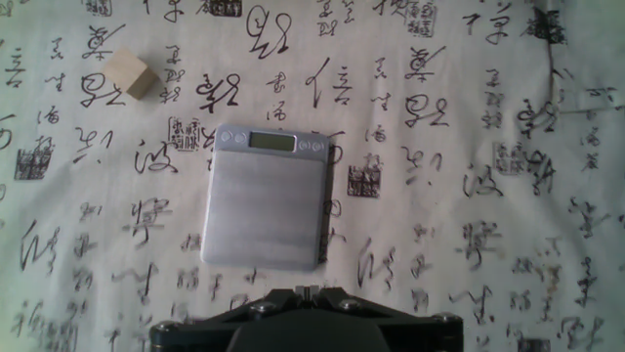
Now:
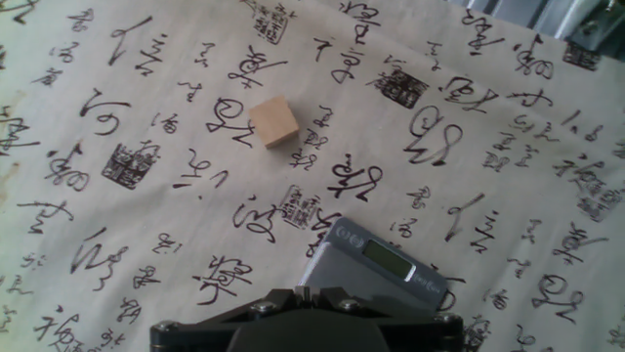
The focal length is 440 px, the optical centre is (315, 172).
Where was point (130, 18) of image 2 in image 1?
out of view
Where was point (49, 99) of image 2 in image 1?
out of view
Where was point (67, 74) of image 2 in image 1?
out of view
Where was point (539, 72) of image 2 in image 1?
out of view
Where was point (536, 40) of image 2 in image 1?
out of view
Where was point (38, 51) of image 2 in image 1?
out of view
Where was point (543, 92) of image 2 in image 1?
out of view
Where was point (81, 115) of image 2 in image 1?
out of view
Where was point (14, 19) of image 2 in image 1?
out of view
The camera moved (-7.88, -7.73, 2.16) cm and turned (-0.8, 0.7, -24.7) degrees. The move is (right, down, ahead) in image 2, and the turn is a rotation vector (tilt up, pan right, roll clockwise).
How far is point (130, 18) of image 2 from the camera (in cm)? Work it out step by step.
In image 1: out of view, so can't triangulate
Depth ≈ 35.6 cm
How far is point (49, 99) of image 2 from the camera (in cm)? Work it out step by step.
In image 1: out of view, so can't triangulate
Depth ≈ 35.1 cm
